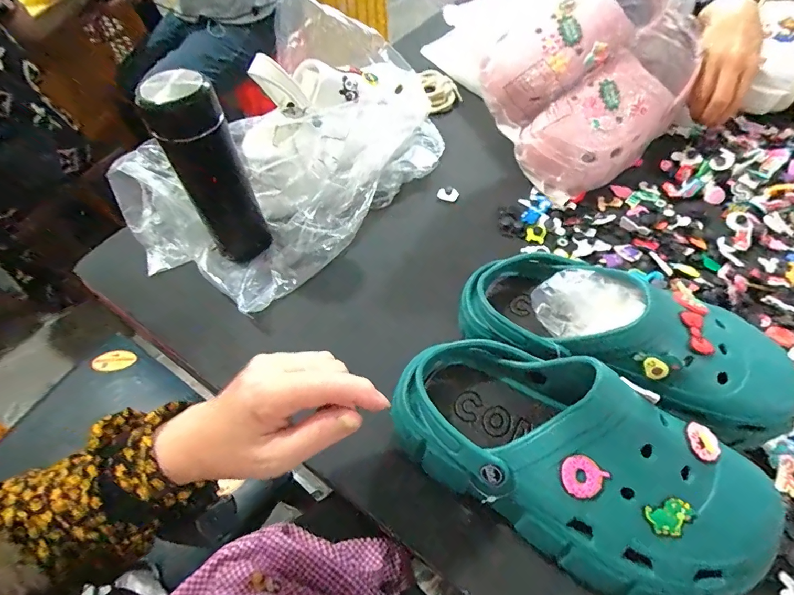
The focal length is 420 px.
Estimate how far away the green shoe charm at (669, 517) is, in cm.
26.1
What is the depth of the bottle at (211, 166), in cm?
43.7
